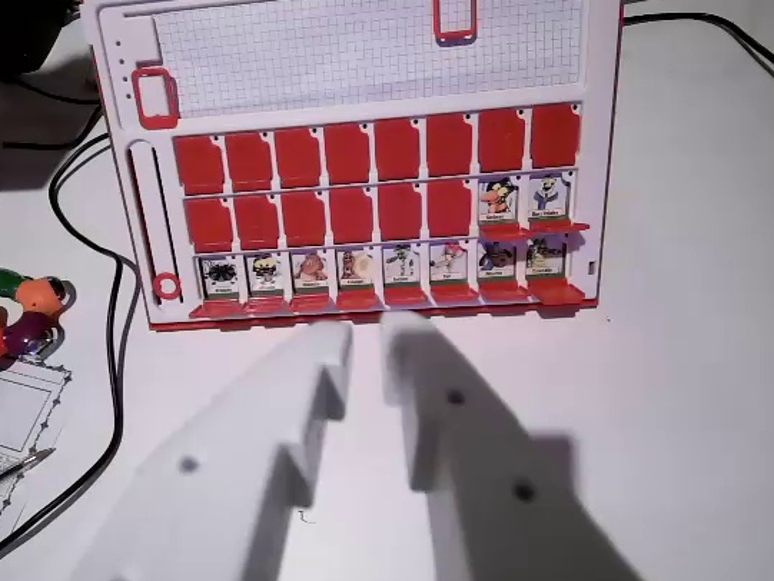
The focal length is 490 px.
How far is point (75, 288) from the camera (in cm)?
37.9
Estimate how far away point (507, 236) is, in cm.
31.6
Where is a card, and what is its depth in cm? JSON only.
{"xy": [495, 256], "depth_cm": 32.5}
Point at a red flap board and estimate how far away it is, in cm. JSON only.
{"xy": [199, 160], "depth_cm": 31.1}
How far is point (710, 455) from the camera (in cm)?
28.8
